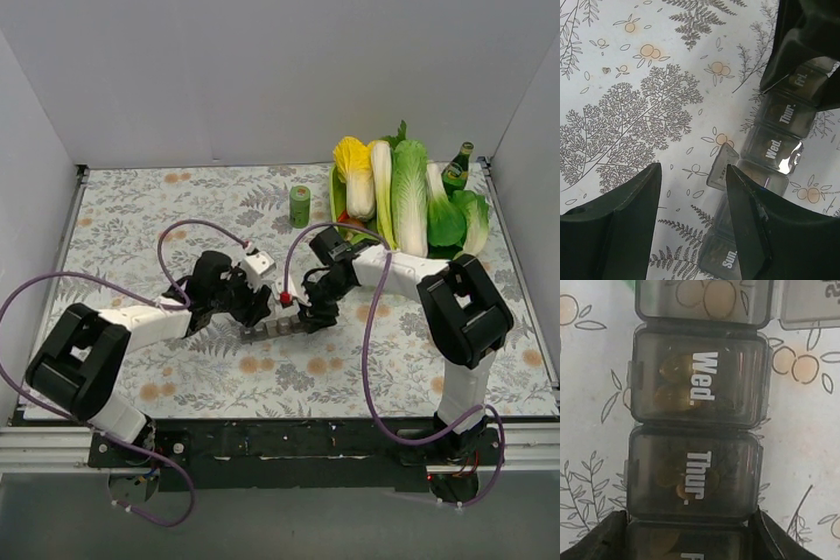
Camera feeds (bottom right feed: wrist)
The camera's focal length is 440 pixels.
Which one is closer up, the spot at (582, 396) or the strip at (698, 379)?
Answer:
strip at (698, 379)
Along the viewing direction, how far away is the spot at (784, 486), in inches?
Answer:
6.0
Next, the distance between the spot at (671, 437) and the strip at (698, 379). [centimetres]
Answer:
1.8
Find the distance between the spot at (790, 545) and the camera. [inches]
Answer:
4.2
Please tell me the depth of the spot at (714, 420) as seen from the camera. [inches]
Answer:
5.0
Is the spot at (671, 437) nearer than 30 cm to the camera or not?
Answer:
yes
